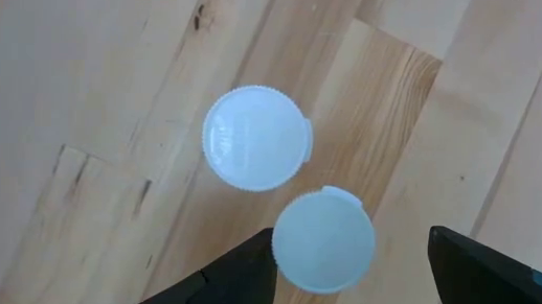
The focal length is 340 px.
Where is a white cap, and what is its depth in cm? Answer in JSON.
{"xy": [257, 129], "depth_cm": 8.5}
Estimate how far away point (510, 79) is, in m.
0.152
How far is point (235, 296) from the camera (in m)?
0.068
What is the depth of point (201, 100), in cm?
14.3
